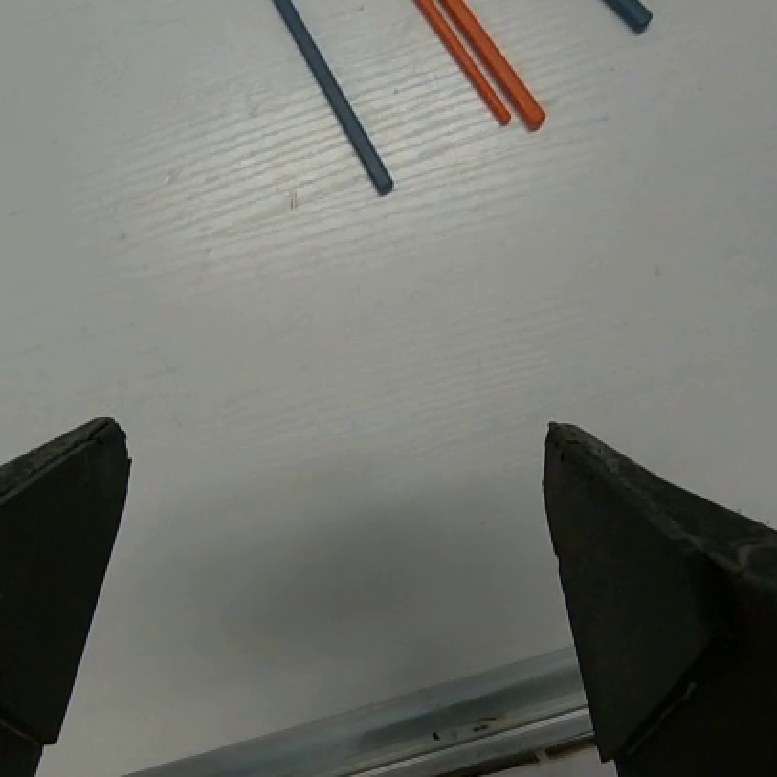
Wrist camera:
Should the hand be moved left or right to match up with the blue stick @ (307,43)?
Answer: left
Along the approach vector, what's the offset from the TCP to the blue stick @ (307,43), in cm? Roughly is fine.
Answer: 19
